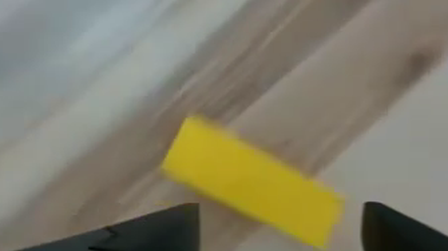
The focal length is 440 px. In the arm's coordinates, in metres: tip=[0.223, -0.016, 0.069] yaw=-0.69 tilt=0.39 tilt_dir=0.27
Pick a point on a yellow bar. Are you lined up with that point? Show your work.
Yellow bar: at (252, 183)
Where the gripper would land: (231, 192)
Gap right in the image: about 0.008 m
Gap up in the image: about 0.003 m
Image right, in the arm's axes = (cos(yaw), sin(yaw)) = (cos(-0.69), sin(-0.69)) = (0.771, -0.637)
Image up, in the arm's axes = (-sin(yaw), cos(yaw)) = (0.637, 0.771)
Move = gap right * image right + gap up * image up = 0.008 * (0.771, -0.637) + 0.003 * (0.637, 0.771) = (0.008, -0.003) m
Target = tip + move = (0.223, -0.016) + (0.008, -0.003) = (0.231, -0.019) m
Length of the move = sqrt(0.008^2 + (-0.003)^2) = 0.009 m
Lined up (within 0.02 m)? 0.009 < 0.02, so yes
